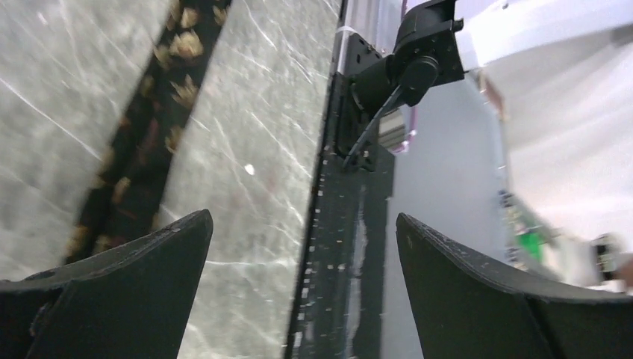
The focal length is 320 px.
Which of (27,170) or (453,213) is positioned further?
(453,213)

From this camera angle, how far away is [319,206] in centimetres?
34.8

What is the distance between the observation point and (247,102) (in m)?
0.319

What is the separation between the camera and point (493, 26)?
291mm

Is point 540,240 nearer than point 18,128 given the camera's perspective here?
No

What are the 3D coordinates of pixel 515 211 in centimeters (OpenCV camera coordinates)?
(44.9, 6.7, 71.8)

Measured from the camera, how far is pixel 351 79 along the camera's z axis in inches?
16.34

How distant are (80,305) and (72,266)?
2.1 centimetres

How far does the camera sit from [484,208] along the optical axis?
63.2 centimetres

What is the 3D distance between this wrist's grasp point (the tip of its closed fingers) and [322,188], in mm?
208

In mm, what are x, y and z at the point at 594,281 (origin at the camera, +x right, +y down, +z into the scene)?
(757, 271, 865)

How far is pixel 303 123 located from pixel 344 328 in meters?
0.223

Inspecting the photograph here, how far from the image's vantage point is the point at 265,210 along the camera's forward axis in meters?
0.303

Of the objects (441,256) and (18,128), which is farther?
(18,128)

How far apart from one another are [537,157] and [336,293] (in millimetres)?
1120

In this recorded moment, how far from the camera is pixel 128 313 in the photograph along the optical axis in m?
0.085

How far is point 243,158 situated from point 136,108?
96mm

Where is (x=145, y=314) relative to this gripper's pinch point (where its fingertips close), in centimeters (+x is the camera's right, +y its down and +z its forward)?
(-4.4, 2.1, -5.6)

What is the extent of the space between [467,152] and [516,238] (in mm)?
244

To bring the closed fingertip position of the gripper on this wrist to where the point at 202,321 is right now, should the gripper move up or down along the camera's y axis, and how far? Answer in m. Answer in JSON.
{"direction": "down", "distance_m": 0.089}

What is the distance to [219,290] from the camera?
0.258 metres

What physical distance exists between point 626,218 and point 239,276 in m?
1.153

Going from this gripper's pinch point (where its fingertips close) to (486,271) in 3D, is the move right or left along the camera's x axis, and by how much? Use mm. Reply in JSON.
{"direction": "right", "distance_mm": 50}

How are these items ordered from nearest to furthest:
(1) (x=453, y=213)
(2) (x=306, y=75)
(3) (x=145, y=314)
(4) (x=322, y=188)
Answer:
1. (3) (x=145, y=314)
2. (4) (x=322, y=188)
3. (2) (x=306, y=75)
4. (1) (x=453, y=213)

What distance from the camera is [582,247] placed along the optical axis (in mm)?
900

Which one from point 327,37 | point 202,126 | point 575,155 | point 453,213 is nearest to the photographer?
point 202,126

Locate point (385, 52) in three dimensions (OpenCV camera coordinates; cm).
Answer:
(11.1, -20.4, 51.0)
